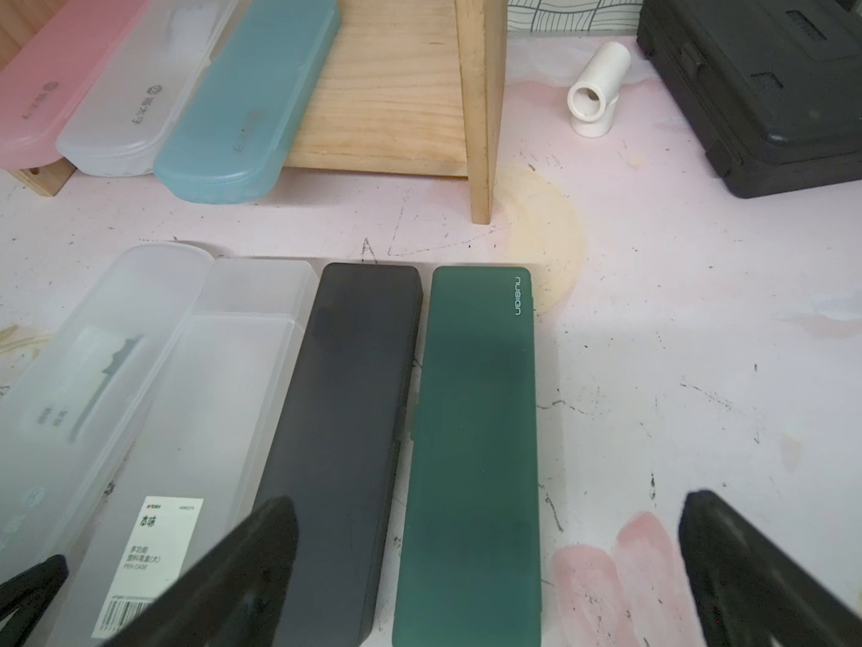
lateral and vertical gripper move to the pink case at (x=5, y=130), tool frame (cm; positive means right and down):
-32.7, -4.8
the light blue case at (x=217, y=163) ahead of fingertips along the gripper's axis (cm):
19.9
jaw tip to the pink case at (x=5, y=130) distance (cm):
40.1
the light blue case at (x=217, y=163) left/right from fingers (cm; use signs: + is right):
-17.0
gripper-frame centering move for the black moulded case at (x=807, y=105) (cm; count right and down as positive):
23.4, -6.0
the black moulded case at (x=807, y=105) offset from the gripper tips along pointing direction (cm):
26.3
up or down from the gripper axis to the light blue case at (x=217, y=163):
up
